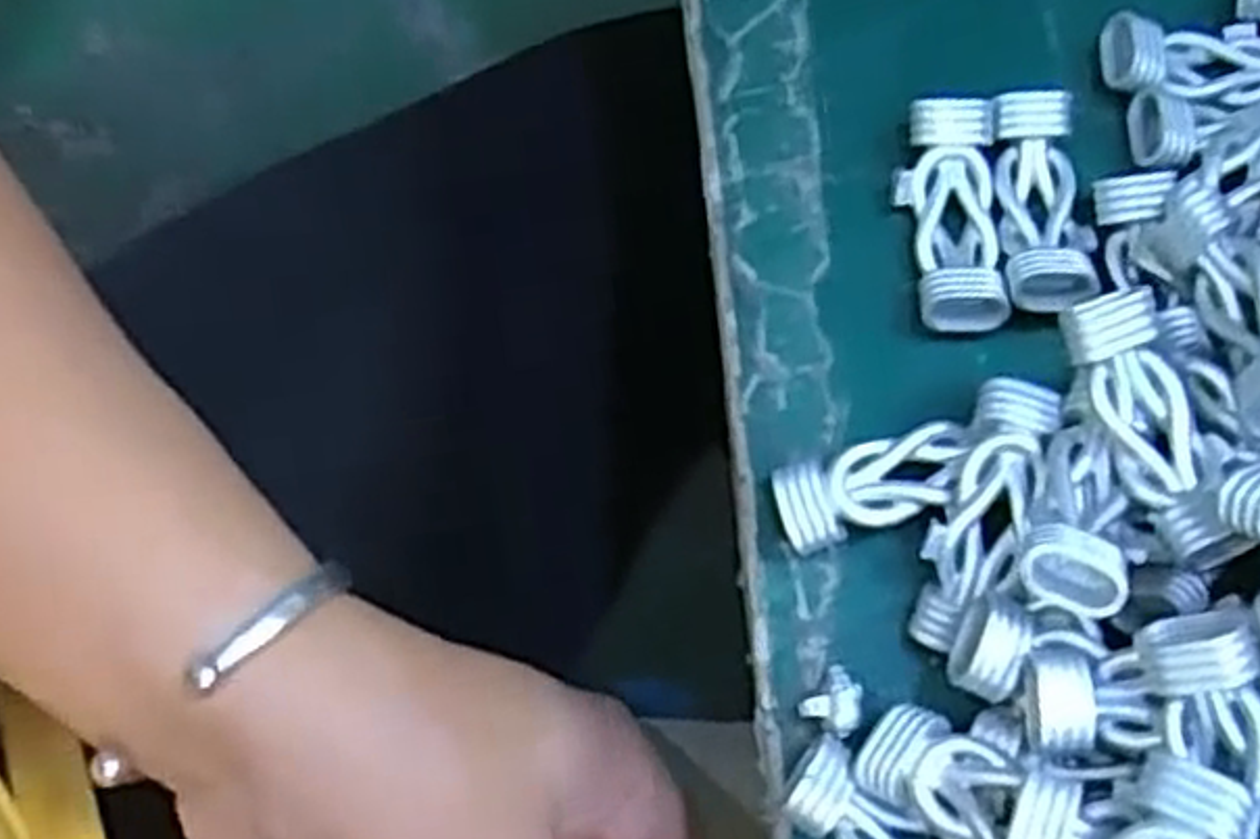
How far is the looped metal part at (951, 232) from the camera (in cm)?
25.6
